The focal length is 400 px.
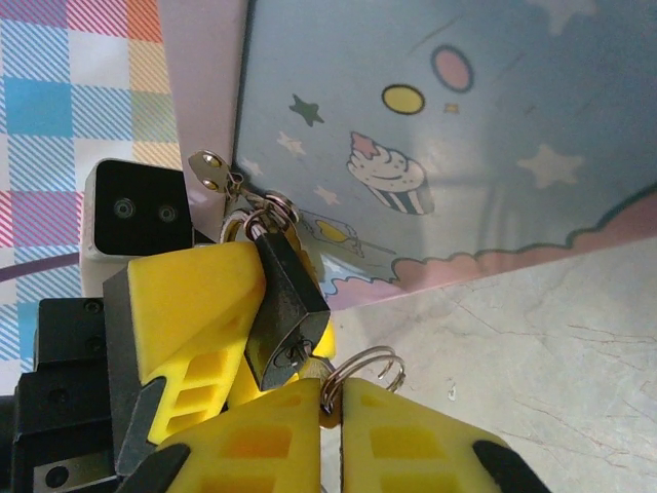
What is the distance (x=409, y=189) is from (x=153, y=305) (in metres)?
0.067

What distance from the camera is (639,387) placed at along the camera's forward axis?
14.2cm

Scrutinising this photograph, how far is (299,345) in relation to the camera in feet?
0.319

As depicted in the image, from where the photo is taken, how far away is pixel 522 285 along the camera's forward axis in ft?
0.605

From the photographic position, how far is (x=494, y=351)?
0.201 m

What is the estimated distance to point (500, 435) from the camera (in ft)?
0.655

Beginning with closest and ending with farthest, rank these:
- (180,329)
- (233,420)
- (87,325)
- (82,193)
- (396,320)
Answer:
(233,420)
(180,329)
(87,325)
(396,320)
(82,193)

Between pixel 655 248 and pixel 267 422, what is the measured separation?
0.467 feet

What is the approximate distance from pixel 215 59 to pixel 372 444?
0.068m

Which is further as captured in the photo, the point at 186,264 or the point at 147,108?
the point at 147,108

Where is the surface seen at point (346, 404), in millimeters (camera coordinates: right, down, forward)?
(4, 30, 77)

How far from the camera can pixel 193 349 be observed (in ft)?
0.306

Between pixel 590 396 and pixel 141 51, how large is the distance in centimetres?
78.4

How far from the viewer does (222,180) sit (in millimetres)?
107

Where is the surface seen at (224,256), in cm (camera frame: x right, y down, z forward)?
(-2.4, 0.2, 9.9)

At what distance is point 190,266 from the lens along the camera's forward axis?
10.0 centimetres
